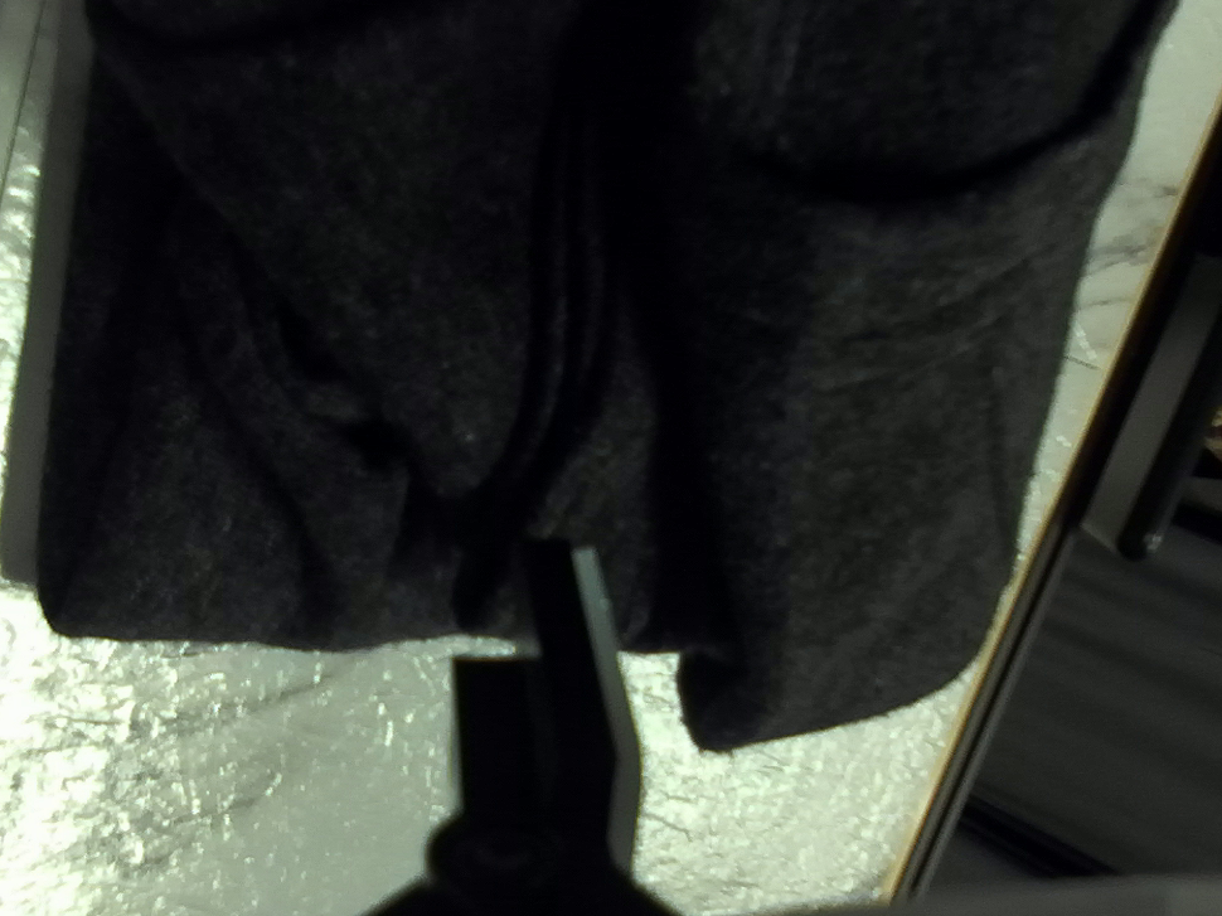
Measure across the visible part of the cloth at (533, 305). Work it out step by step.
Real size ≈ 14.9 cm
Opposite edges: (67, 289), (1067, 325)
Size in the image = √((1067 - 67)² + (325 - 289)²) = 1001 px
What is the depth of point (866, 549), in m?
0.199
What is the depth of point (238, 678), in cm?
23.4
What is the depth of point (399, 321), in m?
0.167
